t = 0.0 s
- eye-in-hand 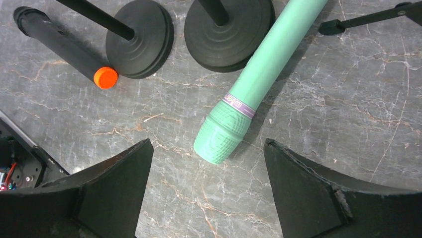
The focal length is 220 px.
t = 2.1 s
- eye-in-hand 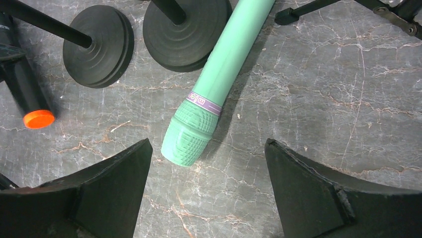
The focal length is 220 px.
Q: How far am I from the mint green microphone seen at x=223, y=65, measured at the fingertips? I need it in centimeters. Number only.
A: 8.8
